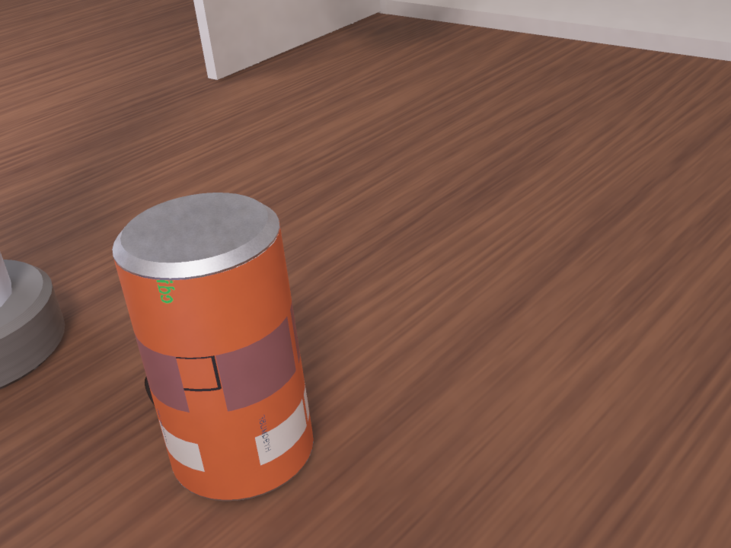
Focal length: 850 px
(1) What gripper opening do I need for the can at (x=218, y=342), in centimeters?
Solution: Something like 6.3 centimetres.
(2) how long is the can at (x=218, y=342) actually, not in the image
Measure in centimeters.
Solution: It comes to about 13.2 centimetres.
